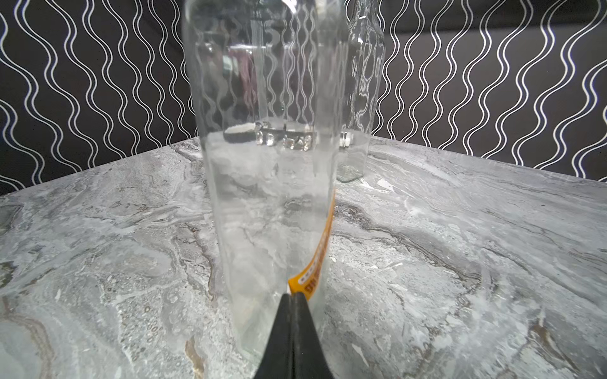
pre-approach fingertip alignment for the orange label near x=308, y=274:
right by 0.7 centimeters / up by 0.2 centimeters
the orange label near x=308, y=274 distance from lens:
10.8 centimeters
